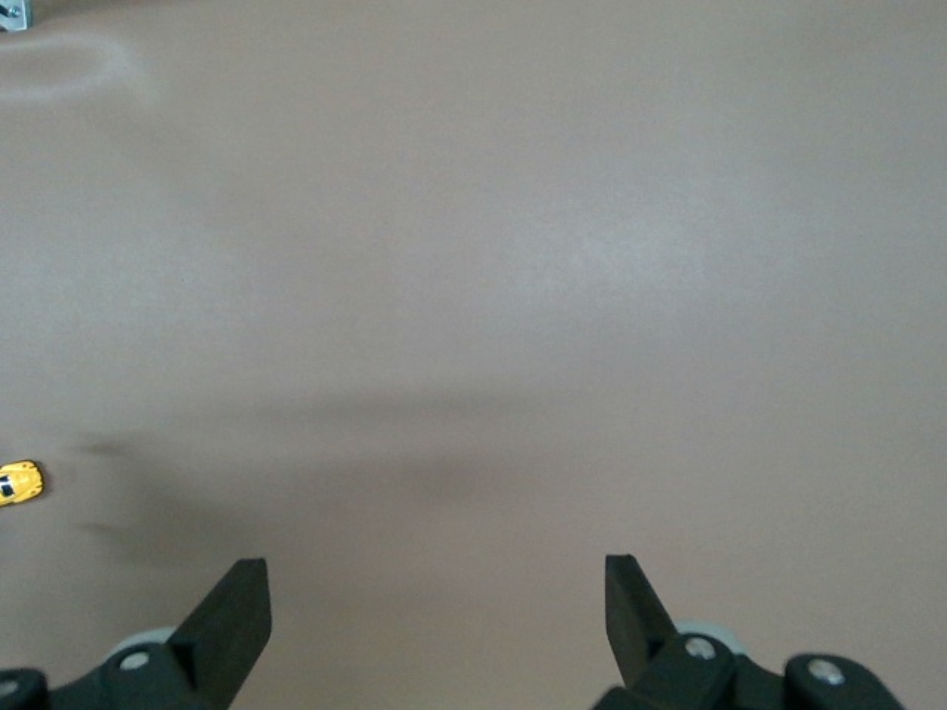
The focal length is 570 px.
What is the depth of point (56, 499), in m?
0.690
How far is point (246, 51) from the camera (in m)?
0.623
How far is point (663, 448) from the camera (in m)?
0.619
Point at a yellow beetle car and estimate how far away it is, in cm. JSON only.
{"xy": [21, 477], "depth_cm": 64.6}
